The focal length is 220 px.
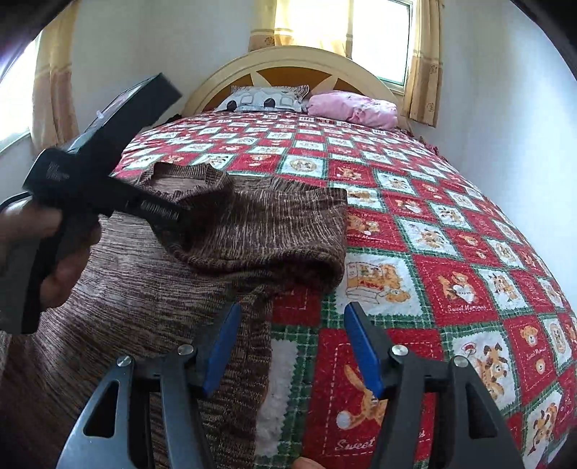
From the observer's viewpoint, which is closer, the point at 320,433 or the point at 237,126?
the point at 320,433

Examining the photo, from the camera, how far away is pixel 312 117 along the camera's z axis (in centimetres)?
101.6

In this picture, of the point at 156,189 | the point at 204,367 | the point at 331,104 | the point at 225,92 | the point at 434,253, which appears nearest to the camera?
the point at 204,367

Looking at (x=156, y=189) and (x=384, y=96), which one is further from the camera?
(x=384, y=96)

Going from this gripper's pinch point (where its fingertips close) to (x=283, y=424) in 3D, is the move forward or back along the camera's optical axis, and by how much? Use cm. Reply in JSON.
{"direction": "back", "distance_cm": 4.2}

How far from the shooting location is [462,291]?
0.544ft

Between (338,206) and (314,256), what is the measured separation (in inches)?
4.71

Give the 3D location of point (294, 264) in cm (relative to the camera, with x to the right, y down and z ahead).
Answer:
(0.2, 1.2, 15.9)

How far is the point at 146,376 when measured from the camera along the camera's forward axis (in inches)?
2.22

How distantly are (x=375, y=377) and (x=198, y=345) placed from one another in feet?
0.22

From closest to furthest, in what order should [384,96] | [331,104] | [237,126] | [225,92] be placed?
[237,126], [331,104], [384,96], [225,92]

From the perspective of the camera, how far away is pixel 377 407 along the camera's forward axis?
9.3cm

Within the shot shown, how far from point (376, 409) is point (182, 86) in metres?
2.25

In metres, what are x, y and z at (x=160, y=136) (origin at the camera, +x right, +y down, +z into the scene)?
(-0.528, -0.452, 0.703)

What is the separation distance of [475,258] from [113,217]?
0.50 m

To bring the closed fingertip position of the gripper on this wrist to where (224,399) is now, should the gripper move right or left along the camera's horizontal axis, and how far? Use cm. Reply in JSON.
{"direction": "left", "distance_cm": 3.5}

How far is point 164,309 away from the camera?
13.4 centimetres

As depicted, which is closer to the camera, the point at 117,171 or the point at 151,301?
the point at 151,301

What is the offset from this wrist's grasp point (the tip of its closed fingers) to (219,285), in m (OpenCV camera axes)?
(-0.050, -0.011, 0.016)

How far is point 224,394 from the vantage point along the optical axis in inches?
3.65

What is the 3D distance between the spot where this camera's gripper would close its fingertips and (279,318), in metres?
0.02

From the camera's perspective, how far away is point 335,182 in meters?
0.36

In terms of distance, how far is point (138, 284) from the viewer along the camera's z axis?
15.1 cm

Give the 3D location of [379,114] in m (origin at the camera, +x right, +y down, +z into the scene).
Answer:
(0.511, -0.772, 1.039)

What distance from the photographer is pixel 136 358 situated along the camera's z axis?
0.336 ft

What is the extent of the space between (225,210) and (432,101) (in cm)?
184.6

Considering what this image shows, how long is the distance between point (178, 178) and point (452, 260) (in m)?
0.43
